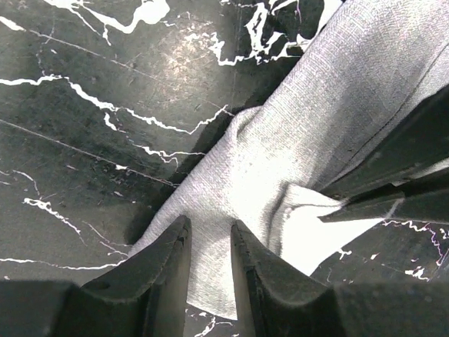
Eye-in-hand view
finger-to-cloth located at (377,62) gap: 4.4 in
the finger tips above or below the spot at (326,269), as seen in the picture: above
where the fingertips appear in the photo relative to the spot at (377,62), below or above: below
